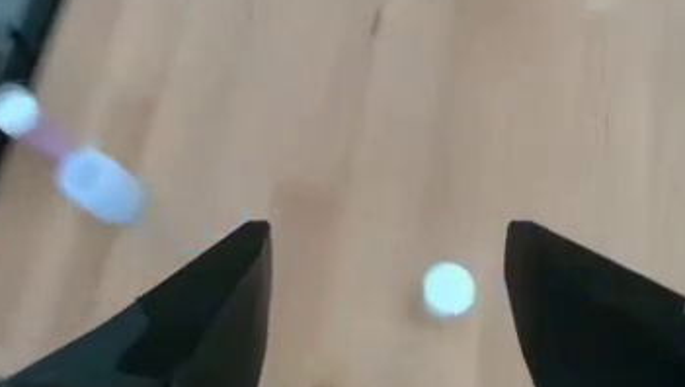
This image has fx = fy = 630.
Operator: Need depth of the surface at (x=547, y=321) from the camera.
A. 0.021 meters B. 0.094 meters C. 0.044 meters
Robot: B
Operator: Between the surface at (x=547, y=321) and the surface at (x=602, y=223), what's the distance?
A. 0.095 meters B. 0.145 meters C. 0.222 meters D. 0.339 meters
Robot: D
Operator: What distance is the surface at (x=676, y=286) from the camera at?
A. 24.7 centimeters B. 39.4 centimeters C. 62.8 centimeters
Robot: B
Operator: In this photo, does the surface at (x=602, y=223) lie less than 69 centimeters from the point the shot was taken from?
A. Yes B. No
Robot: A
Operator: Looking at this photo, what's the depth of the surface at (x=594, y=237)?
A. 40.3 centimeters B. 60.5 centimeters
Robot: A
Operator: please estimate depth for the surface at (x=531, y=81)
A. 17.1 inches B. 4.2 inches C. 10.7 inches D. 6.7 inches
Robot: A
